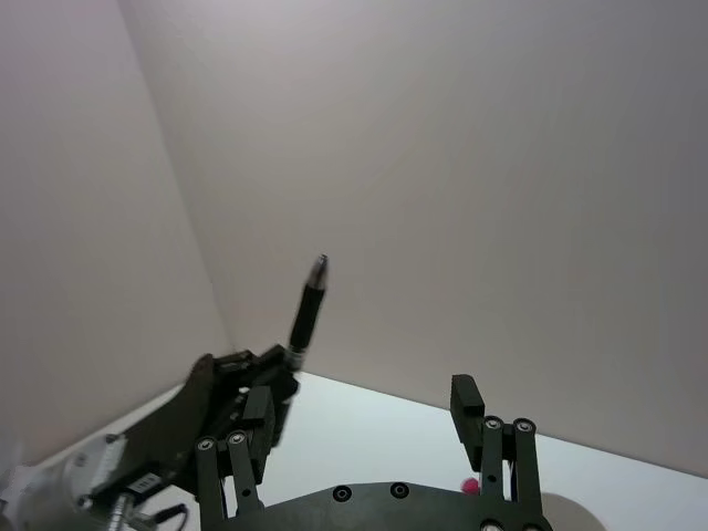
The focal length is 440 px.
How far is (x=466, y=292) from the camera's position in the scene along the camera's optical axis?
20.64 inches

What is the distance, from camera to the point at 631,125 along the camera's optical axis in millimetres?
365

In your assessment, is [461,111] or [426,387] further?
[426,387]

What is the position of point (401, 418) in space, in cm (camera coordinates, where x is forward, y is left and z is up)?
(59.9, -6.8, -21.1)

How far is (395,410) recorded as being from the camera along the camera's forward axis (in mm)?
618

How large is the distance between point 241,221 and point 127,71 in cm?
32.8

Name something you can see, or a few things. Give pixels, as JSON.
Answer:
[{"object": "black pen", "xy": [308, 311]}]

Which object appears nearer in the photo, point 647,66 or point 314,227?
point 647,66

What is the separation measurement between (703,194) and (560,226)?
113mm

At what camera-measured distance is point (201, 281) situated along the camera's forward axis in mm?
878

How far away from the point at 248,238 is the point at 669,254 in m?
0.582

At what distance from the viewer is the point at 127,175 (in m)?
0.762

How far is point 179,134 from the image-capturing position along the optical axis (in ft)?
2.440

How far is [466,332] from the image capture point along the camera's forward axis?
0.546 meters

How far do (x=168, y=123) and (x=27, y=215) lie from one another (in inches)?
10.40

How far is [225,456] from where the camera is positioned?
0.457 ft

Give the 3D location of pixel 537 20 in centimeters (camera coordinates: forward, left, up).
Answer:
(37.5, -16.1, 21.3)

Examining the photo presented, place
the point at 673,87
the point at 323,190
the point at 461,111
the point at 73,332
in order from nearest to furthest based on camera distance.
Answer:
1. the point at 673,87
2. the point at 461,111
3. the point at 323,190
4. the point at 73,332
